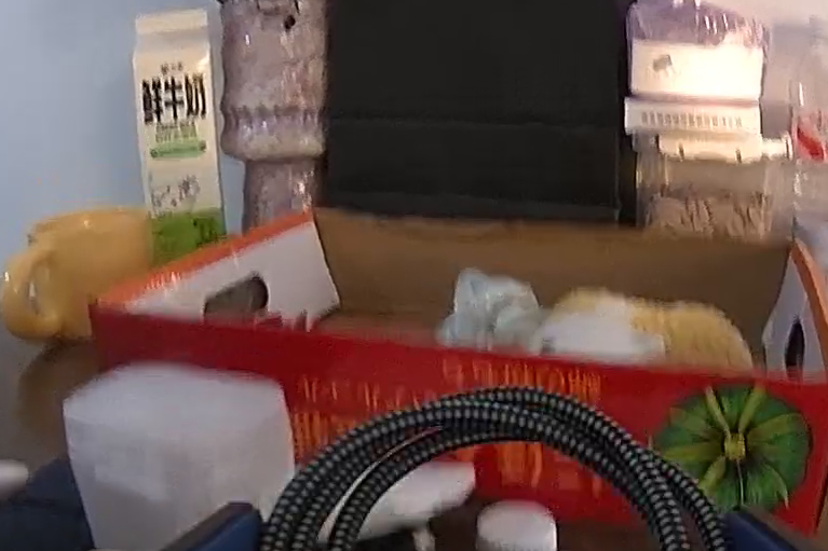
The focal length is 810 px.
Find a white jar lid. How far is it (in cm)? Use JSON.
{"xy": [518, 533], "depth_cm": 28.7}
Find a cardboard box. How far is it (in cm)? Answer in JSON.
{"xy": [331, 303], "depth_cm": 56.5}
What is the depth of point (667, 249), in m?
0.493
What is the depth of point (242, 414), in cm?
21.1
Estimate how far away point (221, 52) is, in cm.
69.3
